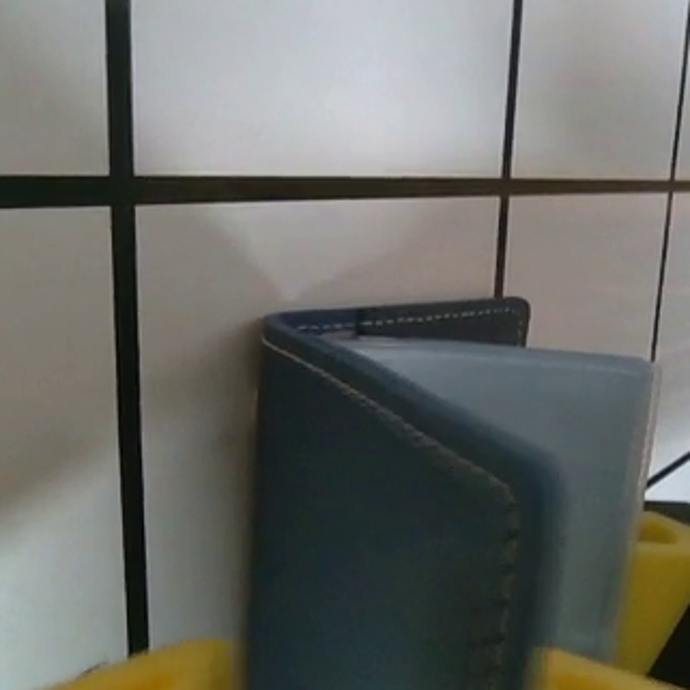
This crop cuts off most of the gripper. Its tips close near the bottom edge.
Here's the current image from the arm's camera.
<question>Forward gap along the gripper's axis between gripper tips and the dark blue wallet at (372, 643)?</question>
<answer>0.6 centimeters</answer>
